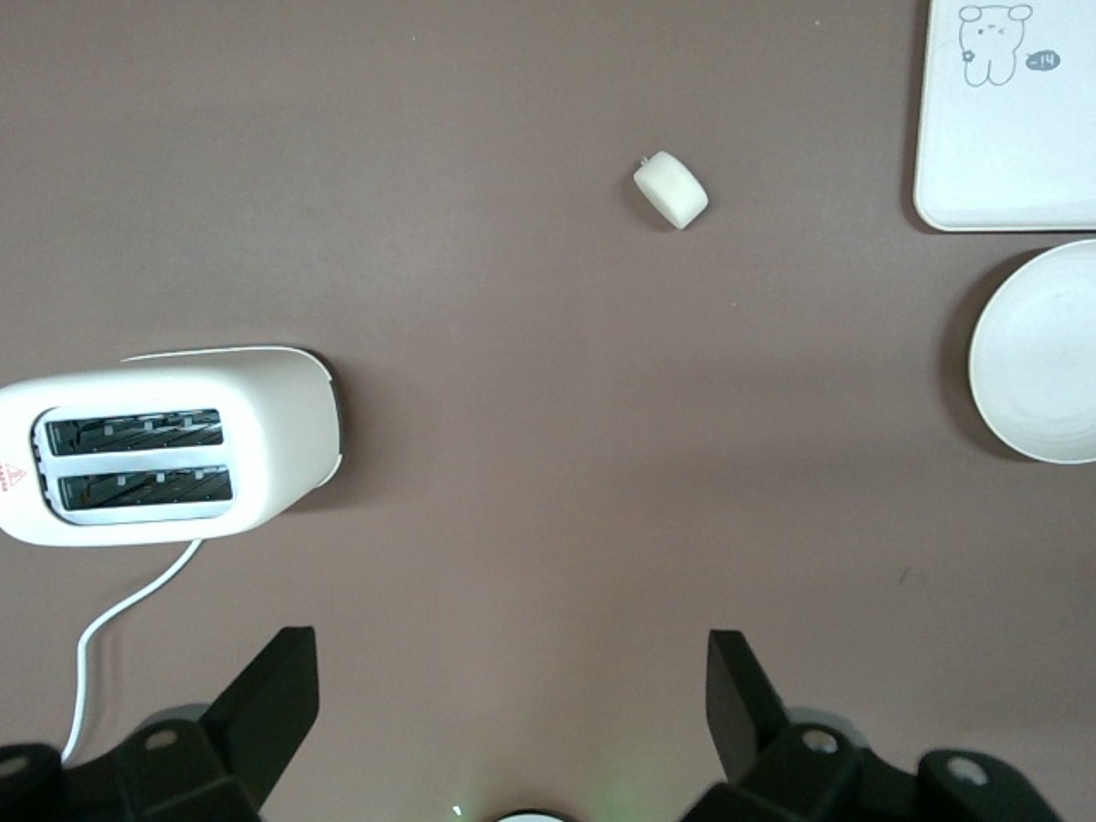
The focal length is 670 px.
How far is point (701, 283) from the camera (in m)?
0.599
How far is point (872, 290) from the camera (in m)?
0.598
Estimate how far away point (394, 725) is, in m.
0.679
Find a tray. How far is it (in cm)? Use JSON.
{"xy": [1011, 137], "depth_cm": 57.0}
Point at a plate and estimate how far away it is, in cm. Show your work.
Location: (1045, 353)
Edges: (1031, 259), (1031, 458)
Apparent size = 458 − 259 = 199 px
Actual size ≈ 18.0 cm
Depth = focal length × actual size / apparent size = 670 × 18.0 / 199 = 60.6 cm
